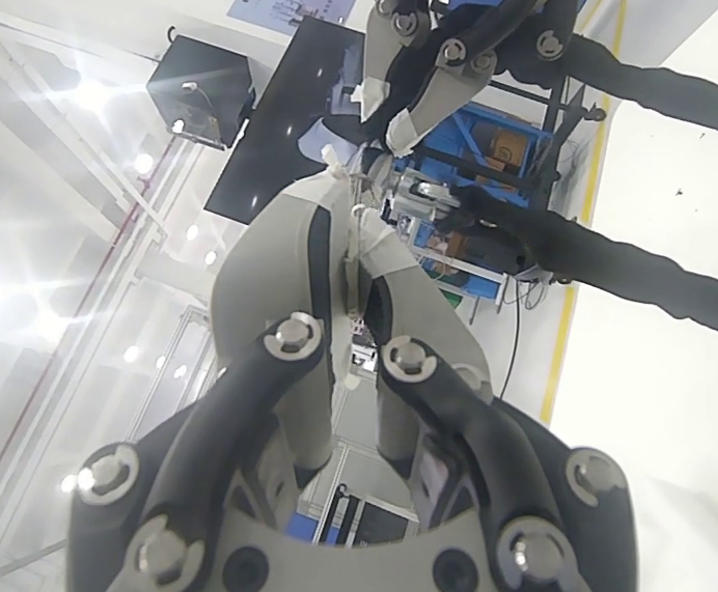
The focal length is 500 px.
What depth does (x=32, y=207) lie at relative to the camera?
16.455 ft

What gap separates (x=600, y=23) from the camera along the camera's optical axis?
10.196 ft

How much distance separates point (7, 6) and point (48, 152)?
4.800 feet

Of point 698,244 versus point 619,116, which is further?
point 619,116

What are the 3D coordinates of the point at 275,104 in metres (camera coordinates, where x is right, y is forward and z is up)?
(-0.495, 2.825, 1.132)

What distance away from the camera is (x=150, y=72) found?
430.4 centimetres

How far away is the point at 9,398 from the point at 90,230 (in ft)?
6.52

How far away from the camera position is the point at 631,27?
2574mm

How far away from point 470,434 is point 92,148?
5.83 meters

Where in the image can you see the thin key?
(360, 222)

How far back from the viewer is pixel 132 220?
5.64 m

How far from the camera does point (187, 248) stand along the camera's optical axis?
18.702 feet

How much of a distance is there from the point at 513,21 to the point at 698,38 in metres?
0.65

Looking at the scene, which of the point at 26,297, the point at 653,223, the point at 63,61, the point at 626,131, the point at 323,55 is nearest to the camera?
the point at 653,223

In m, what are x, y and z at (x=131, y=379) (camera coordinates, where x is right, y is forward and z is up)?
(-2.642, 5.855, -0.974)

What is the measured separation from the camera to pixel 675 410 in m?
0.47

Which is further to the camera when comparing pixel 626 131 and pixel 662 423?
pixel 626 131

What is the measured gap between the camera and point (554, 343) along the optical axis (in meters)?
2.48
